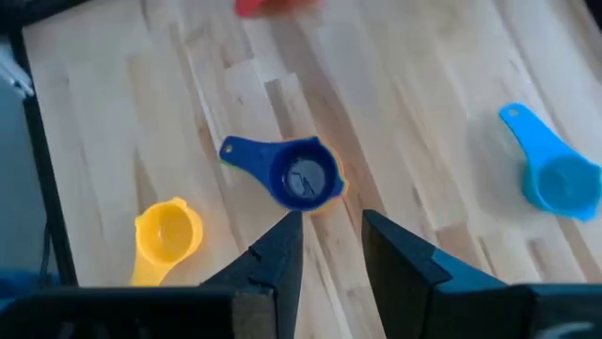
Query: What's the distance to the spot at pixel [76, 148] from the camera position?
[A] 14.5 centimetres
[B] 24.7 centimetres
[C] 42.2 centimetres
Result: [C] 42.2 centimetres
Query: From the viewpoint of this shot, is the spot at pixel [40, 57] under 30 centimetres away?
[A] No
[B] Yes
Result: [A] No
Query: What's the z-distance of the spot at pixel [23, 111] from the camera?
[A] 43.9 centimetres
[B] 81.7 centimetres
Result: [A] 43.9 centimetres
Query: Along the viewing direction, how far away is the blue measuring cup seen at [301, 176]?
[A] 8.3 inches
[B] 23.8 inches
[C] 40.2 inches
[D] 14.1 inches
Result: [D] 14.1 inches
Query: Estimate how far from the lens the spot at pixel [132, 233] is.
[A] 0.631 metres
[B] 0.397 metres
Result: [B] 0.397 metres
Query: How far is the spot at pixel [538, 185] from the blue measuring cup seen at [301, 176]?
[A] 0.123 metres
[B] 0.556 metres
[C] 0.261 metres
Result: [C] 0.261 metres
